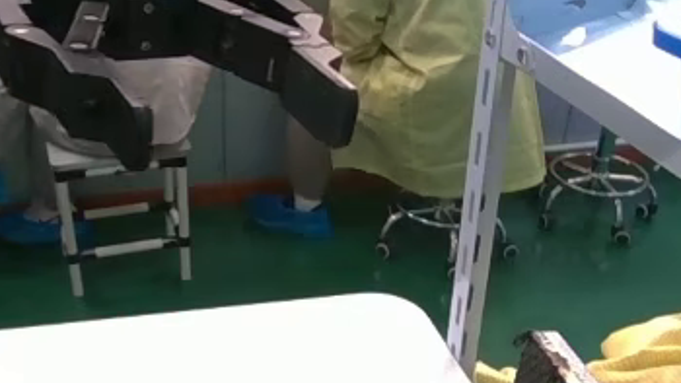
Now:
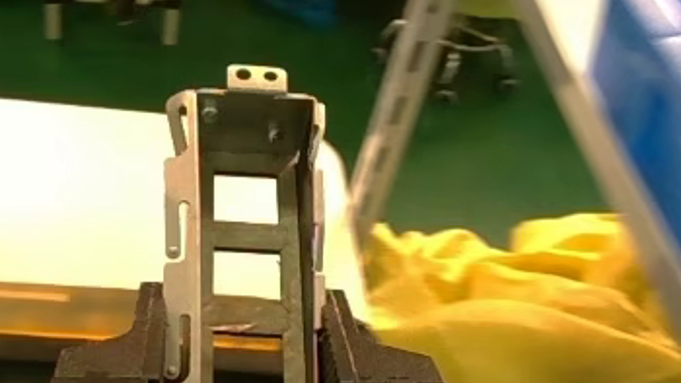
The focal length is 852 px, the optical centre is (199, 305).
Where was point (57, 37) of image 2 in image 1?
[81, 294]
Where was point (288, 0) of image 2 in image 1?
[286, 220]
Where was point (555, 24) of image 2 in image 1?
[640, 111]
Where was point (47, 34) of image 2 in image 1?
[74, 291]
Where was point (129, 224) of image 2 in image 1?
out of view
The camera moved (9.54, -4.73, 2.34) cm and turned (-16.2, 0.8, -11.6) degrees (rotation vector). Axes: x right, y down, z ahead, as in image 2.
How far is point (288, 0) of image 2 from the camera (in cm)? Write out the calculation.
Same point in image 1: (286, 220)
Lens distortion: small
With the camera's turn undone = (286, 220) rotated by (16.2, -0.8, 11.6) degrees = (321, -15)
Parallax in x = 321 - 288 = 33 px
Pixels from centre = 321 - 199 = 122 px
Depth = (focal length * move right - pixels from centre * move ahead) / parallax = (852 * 9.54 - 122 * 2.34) / 33 = (8128.08 - 285.48) / 33 = 7842.6 / 33 = 237.7 cm
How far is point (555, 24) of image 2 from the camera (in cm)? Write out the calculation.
Same point in image 1: (640, 111)
Lens distortion: small
With the camera's turn undone = (640, 111) rotated by (16.2, -0.8, 11.6) degrees = (725, -57)
Parallax in x = 725 - 555 = 170 px
Pixels from centre = 725 - 199 = 526 px
Depth = (focal length * move right - pixels from centre * move ahead) / parallax = (852 * 9.54 - 526 * 2.34) / 170 = (8128.08 - 1230.84) / 170 = 6897.24 / 170 = 40.6 cm
